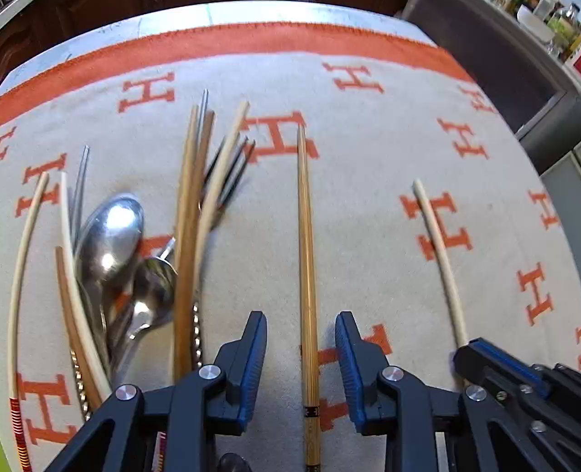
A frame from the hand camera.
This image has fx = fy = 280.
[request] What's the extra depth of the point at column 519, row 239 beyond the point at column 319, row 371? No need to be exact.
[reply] 6 centimetres, approximately.
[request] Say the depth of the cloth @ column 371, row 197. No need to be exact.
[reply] Approximately 17 centimetres.
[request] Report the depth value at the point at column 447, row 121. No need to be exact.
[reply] 22 centimetres.
